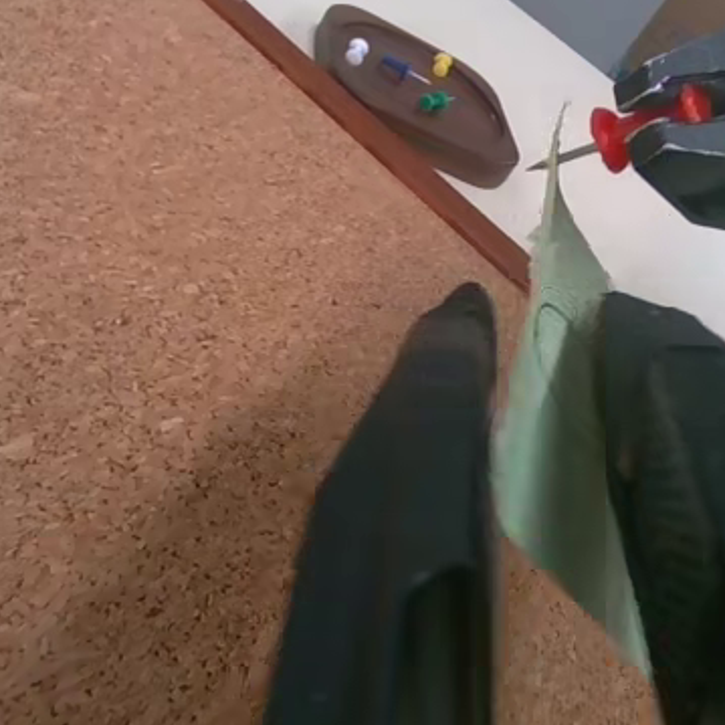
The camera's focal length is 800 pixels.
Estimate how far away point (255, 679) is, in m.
0.117
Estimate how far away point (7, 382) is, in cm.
12.9
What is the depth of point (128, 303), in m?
0.155
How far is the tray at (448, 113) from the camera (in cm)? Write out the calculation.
Physical span ~ 10.4 cm
Edge pixels: (328, 13), (514, 168)
Span in pixels = sqrt((514 - 328)**2 + (168 - 13)**2) = 242 px
Distance = focal length * physical span / span in pixels = 800 * 10.4 / 242 = 34.4 cm
